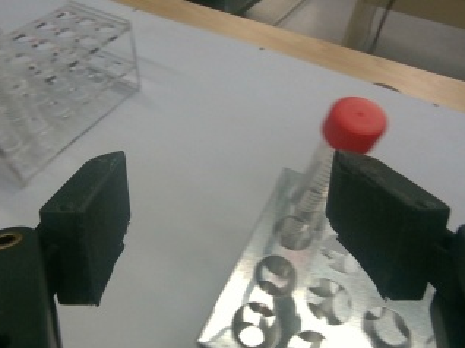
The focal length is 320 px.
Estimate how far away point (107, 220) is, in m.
0.082
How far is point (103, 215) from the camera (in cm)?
8.0
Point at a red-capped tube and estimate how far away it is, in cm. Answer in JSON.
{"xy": [350, 132], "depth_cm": 11.2}
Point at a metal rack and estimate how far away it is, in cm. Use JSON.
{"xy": [306, 293], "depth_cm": 13.3}
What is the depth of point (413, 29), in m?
1.860
